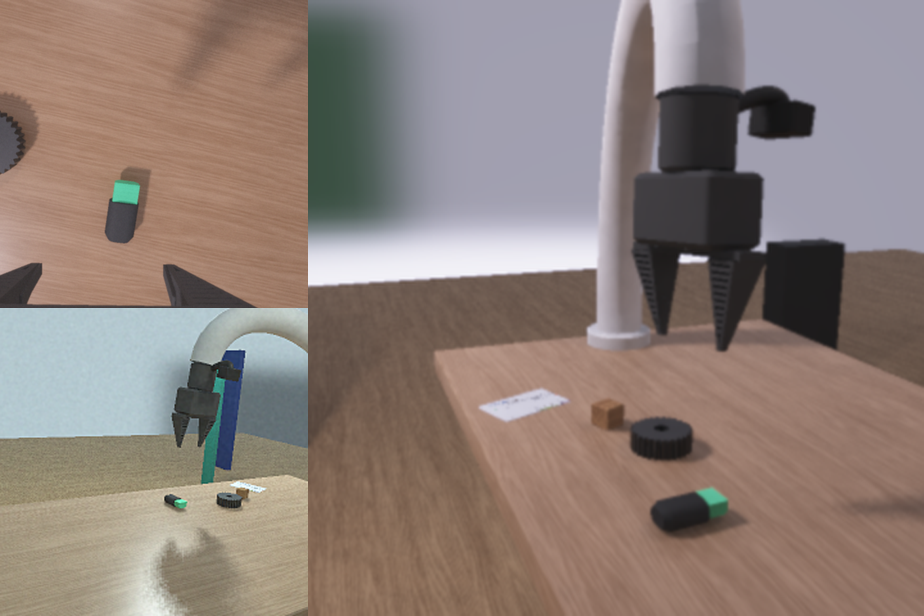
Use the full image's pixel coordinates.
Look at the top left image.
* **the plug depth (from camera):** 27 cm
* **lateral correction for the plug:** right 1 cm
